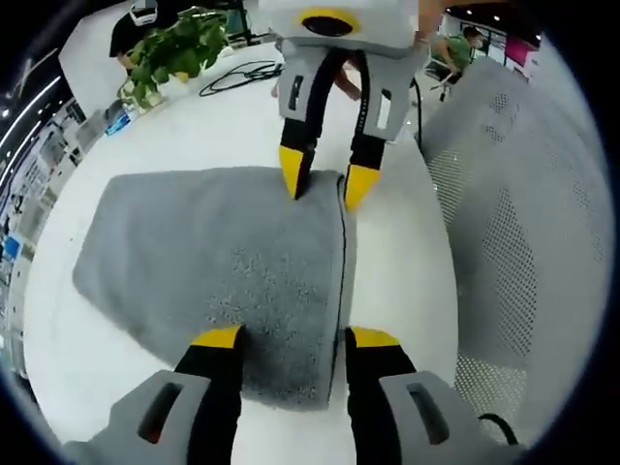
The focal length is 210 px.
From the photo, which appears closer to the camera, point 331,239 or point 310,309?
point 310,309

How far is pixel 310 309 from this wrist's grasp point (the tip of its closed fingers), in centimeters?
1.1

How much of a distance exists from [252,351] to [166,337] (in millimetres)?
80

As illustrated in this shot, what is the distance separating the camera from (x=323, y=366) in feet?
0.37

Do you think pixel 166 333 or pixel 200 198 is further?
pixel 200 198

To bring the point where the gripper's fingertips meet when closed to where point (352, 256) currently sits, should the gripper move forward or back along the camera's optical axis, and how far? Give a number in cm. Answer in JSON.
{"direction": "forward", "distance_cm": 3.0}

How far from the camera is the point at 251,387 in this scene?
10.1 centimetres

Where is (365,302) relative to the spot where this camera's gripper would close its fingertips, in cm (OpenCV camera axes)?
(4.5, -0.4, 1.1)

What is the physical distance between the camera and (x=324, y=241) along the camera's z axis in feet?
0.52

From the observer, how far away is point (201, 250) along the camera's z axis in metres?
0.16

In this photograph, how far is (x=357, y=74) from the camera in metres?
0.38

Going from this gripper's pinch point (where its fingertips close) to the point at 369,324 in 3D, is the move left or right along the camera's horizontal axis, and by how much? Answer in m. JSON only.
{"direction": "right", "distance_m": 0.047}

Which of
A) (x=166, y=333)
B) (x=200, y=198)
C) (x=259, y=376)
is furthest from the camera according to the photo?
(x=200, y=198)

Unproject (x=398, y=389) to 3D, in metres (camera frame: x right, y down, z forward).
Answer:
(0.032, 0.052, 0.050)

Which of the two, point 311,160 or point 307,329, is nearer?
point 307,329

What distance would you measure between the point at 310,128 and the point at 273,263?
105mm

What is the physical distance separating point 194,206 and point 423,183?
240mm

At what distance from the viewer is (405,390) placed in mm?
49

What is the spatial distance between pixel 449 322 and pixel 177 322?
21.1cm

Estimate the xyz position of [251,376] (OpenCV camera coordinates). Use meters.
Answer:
(-0.034, 0.089, 0.106)

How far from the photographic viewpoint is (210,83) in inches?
17.17

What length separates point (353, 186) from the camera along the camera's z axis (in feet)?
0.47

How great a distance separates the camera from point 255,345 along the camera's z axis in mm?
120

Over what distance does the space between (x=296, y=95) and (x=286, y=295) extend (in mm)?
145

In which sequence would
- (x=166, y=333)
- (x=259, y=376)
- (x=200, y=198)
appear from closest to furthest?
(x=259, y=376), (x=166, y=333), (x=200, y=198)

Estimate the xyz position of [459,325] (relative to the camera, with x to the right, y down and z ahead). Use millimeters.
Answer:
(125, 71, 119)

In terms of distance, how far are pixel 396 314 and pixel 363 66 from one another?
0.17 meters
